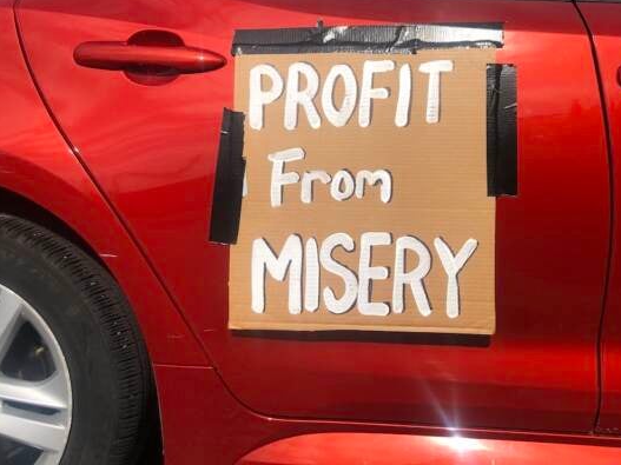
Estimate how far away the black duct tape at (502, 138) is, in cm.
147.5
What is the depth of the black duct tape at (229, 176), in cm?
152.0
